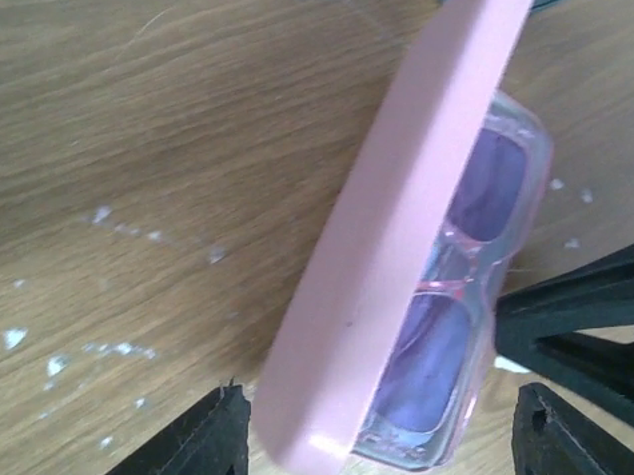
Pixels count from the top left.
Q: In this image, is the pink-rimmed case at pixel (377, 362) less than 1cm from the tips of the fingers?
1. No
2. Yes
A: 1.
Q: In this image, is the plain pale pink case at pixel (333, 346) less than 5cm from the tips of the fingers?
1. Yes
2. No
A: 1.
